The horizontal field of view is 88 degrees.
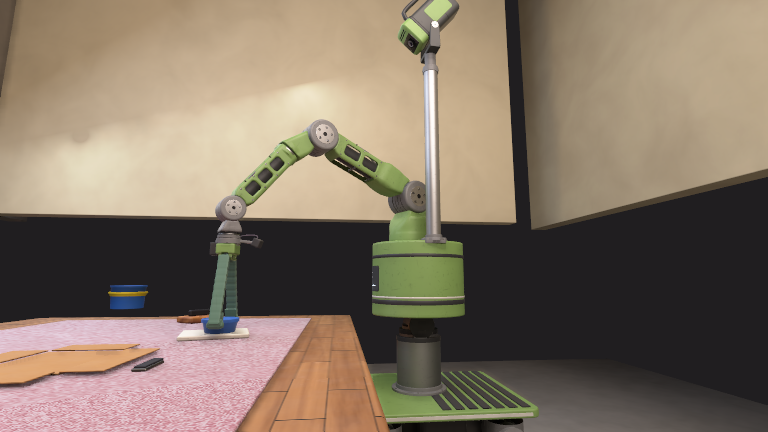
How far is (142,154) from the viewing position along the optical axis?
2556 mm

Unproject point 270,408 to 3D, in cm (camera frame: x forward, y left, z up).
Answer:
(51.7, 14.8, -25.2)

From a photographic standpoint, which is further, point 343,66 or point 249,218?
point 343,66

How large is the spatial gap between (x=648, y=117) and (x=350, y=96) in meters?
1.788

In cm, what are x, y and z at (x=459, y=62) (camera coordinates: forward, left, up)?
(292.1, -55.8, 113.4)

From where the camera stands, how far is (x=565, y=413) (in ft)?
8.896

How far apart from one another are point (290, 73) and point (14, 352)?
231.7 centimetres

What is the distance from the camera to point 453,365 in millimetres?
4222

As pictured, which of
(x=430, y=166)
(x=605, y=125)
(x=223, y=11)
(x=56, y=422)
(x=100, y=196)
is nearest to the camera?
(x=56, y=422)

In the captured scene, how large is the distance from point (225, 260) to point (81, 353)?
36.8 centimetres

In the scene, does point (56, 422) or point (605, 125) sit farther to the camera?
point (605, 125)

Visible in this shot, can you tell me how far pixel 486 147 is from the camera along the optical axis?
2.839 metres

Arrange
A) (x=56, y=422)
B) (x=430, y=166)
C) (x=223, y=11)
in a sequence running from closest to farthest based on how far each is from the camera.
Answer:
(x=56, y=422) → (x=430, y=166) → (x=223, y=11)

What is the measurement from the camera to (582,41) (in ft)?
8.313

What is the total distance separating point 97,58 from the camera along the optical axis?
8.595 feet

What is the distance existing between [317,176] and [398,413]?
1.790 meters

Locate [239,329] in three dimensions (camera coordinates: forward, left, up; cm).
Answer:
(117.0, 42.8, -33.6)

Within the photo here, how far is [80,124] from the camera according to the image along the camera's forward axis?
254.1cm

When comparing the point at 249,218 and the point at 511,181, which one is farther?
the point at 511,181

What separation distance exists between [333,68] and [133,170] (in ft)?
4.861

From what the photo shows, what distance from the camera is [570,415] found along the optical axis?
8.766 ft

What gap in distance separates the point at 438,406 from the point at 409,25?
4.274ft

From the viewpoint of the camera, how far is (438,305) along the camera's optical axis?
1.316 m
